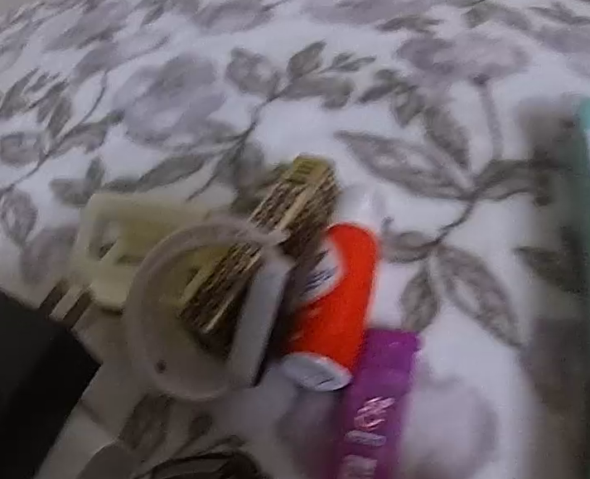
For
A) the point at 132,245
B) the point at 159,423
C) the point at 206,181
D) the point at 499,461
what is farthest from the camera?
the point at 206,181

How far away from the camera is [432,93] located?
230mm

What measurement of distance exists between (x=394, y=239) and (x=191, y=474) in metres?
0.108

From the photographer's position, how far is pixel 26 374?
0.116 metres

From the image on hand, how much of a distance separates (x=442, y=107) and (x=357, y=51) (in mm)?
61

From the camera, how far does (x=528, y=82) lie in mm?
229

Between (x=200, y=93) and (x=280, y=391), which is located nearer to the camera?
(x=280, y=391)

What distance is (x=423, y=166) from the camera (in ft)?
0.669

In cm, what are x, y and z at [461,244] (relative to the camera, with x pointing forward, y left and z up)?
(17.9, -6.0, 0.0)

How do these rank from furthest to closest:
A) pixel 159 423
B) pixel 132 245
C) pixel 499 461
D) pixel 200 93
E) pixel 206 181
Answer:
pixel 200 93 > pixel 206 181 > pixel 132 245 > pixel 159 423 > pixel 499 461

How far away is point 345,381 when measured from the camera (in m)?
0.144

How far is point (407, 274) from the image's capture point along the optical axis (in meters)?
0.175

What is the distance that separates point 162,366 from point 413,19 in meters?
0.235

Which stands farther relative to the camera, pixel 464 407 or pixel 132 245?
pixel 132 245

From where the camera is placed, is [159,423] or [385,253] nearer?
[159,423]

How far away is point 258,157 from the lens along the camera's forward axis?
0.220 m

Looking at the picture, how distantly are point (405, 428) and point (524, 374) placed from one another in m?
0.043

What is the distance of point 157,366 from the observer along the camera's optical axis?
153 mm

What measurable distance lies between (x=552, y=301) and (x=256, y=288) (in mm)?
103

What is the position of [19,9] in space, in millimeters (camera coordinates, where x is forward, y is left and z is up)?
(429, 261, 252)

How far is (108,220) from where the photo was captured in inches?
6.97

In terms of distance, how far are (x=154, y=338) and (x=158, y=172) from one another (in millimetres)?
97

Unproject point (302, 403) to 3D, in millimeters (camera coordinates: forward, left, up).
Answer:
(153, -3, -50)
